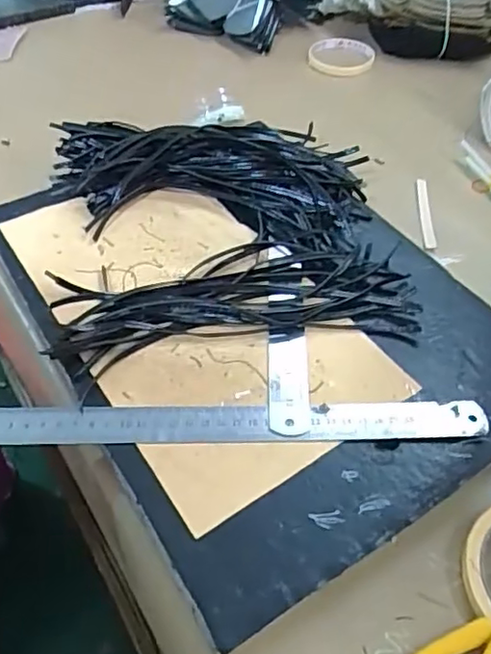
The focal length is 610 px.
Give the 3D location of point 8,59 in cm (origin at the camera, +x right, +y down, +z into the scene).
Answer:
(-29.8, -33.5, 74.7)

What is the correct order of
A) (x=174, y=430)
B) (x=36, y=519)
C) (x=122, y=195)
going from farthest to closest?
(x=36, y=519) > (x=122, y=195) > (x=174, y=430)

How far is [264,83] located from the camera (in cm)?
75.4

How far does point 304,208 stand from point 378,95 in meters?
0.310

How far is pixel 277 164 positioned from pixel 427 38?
14.91 inches

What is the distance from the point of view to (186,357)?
1.390 ft

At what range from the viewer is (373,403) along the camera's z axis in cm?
40.1

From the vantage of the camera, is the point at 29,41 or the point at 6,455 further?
the point at 6,455

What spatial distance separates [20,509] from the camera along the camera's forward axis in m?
1.088

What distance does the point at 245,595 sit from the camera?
32.2 centimetres

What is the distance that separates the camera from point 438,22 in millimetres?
740

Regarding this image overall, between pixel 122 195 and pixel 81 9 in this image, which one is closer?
pixel 122 195

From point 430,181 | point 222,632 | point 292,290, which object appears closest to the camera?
point 222,632

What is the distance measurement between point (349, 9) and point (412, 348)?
57.4 cm

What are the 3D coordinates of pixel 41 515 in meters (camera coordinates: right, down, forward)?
(-0.356, 0.329, 1.081)

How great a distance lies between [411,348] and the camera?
44.1 centimetres

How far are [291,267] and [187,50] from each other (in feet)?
1.577

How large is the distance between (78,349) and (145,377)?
5.0cm

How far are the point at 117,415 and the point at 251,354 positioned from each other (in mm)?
100

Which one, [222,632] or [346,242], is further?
[346,242]

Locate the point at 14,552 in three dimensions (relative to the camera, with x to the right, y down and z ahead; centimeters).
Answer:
(-38.9, 37.9, 104.7)

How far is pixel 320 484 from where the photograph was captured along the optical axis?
366mm

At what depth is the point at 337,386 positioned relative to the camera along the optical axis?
1.354ft
